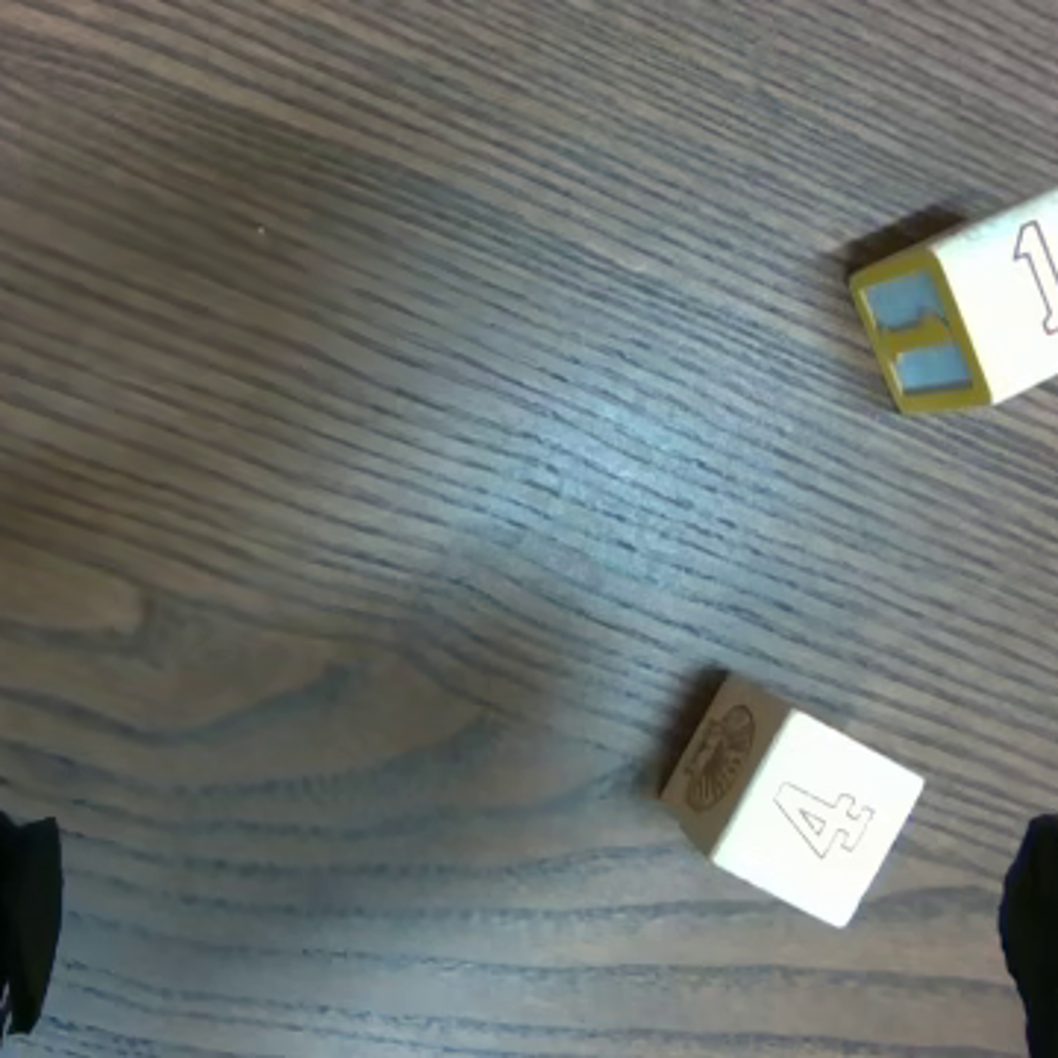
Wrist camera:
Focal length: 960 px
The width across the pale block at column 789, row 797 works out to 3.9 centimeters.
